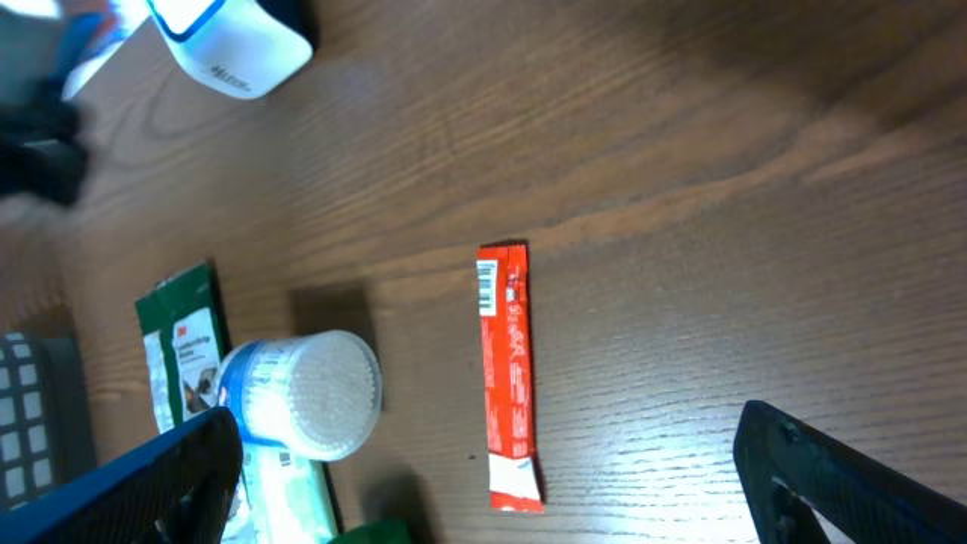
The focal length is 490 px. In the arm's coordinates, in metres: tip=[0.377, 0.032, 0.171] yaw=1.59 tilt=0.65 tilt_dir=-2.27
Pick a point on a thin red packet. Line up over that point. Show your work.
Thin red packet: pixel (502, 262)
Where the gripper would land: (655, 331)
Offset right in the image ≈ -0.085 m
Offset up in the image ≈ 0.036 m
Image right, in the arm's axes = (cos(yaw), sin(yaw)) = (cos(1.59), sin(1.59)) = (-0.019, 1.000)
Image up, in the arm's axes = (-sin(yaw), cos(yaw)) = (-1.000, -0.019)
Move = offset right × image right + offset up × image up = -0.085 × (-0.019, 1.000) + 0.036 × (-1.000, -0.019) = (-0.034, -0.086) m
Target = tip + move = (0.377, 0.032) + (-0.034, -0.086) = (0.343, -0.054) m
Distance to move = √((-0.034)² + (-0.086)²) = 0.092 m
Already lined up (within 0.02 m)? 0.092 ≥ 0.02, so no
